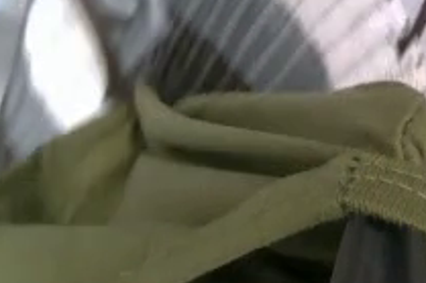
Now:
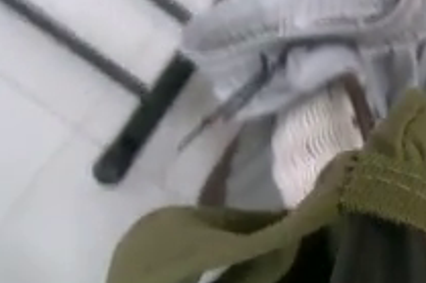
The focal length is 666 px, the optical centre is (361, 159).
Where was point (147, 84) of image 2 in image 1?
out of view
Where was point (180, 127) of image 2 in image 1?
out of view
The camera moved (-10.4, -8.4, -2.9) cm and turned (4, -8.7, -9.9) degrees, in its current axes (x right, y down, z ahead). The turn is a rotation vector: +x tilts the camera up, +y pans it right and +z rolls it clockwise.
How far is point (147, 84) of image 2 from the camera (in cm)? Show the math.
Match in image 1: out of view, so can't triangulate
Estimated depth: about 95.1 cm
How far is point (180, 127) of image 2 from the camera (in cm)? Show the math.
Match in image 1: out of view, so can't triangulate
Estimated depth: about 96.2 cm
